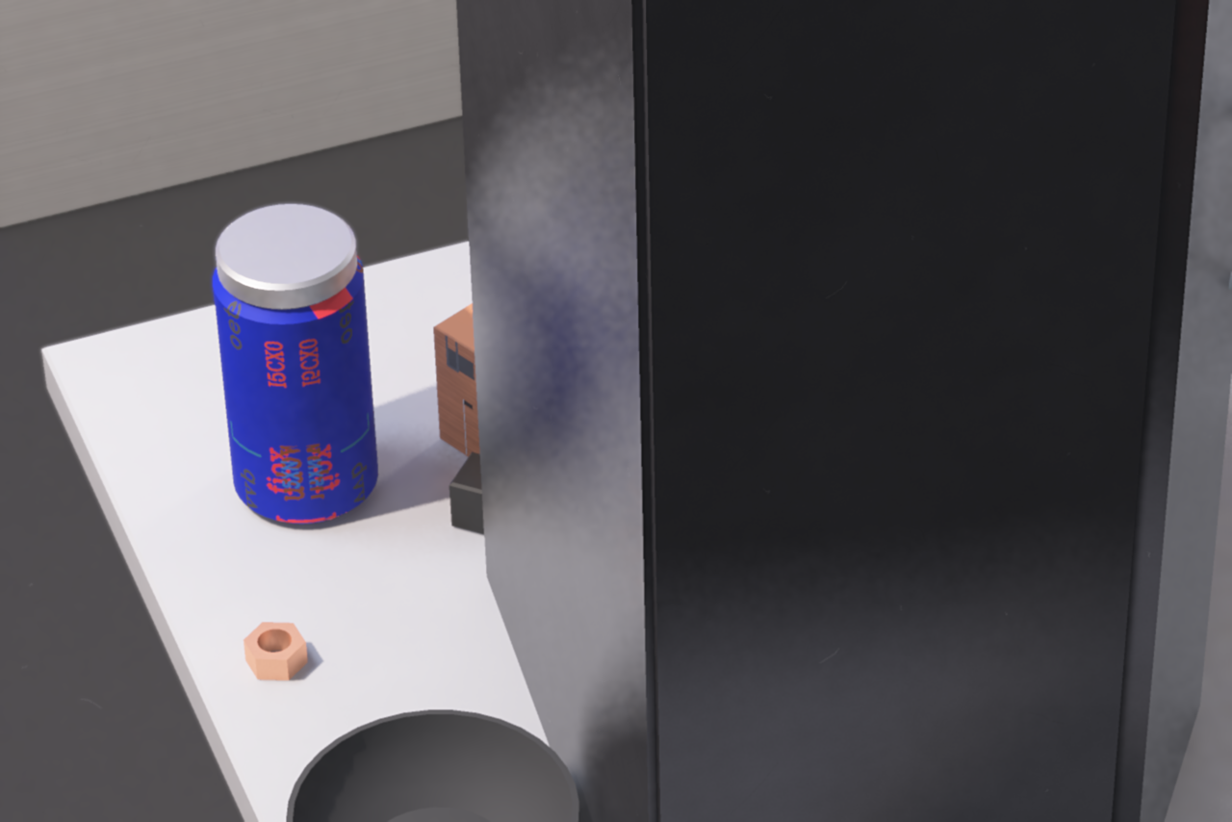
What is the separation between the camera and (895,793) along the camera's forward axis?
5.704 ft

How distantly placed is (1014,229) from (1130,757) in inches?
11.88

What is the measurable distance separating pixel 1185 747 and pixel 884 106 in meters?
0.504

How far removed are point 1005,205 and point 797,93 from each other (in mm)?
105

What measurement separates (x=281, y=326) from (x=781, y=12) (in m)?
0.548

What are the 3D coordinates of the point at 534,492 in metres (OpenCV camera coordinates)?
(-0.036, 0.036, 1.843)

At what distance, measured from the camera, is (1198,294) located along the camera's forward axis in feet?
5.411

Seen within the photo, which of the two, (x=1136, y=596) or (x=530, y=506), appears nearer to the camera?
(x=1136, y=596)

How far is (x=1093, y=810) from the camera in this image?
69.99 inches

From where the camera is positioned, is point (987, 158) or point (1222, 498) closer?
point (987, 158)

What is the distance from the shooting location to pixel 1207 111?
1.572 meters

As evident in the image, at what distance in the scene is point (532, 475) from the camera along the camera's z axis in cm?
184.0

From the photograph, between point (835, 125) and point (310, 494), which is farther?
point (310, 494)

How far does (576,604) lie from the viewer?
1.793 metres

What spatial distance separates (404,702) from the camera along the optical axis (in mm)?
1956

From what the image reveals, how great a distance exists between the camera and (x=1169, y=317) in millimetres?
1615

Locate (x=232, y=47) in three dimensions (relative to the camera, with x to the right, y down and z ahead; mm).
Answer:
(-323, -306, 3544)
